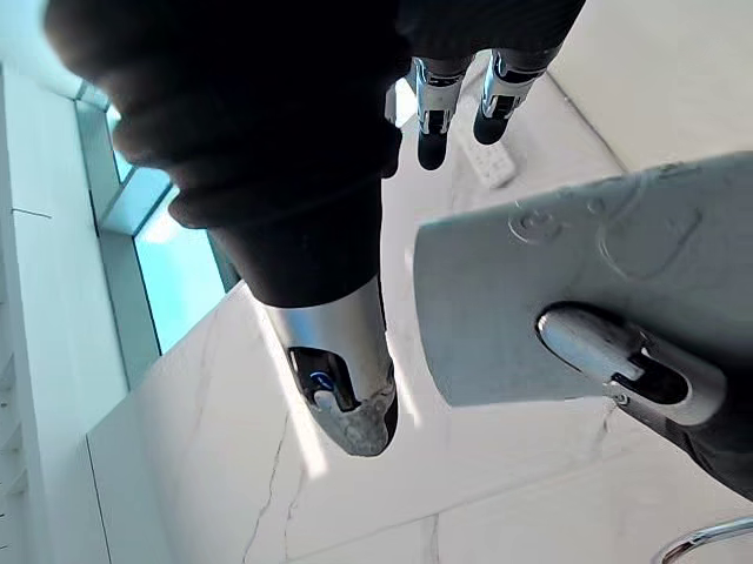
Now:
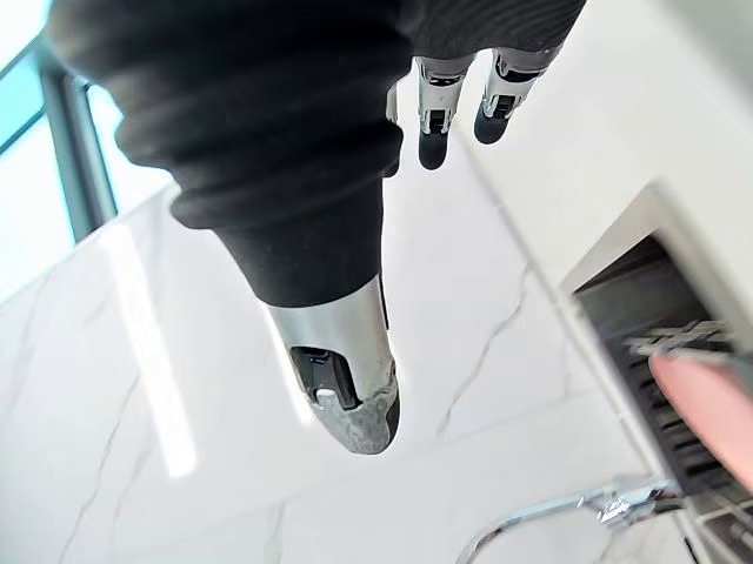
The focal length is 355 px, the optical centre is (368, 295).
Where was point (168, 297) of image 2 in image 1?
hidden
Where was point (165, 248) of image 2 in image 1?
hidden
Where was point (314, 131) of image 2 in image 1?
on the gripper
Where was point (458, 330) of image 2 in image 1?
hidden
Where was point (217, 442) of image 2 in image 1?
hidden
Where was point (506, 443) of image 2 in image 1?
hidden
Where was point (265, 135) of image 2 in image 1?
on the gripper
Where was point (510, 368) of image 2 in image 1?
hidden
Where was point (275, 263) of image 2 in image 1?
on the gripper
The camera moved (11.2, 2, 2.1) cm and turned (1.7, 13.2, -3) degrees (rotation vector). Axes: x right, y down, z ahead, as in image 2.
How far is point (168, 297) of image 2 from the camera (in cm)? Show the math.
Same point in image 1: hidden, so can't triangulate
Depth by eye ≈ 91.9 cm
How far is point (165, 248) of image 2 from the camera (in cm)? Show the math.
Same point in image 1: hidden, so can't triangulate
Depth by eye ≈ 95.4 cm
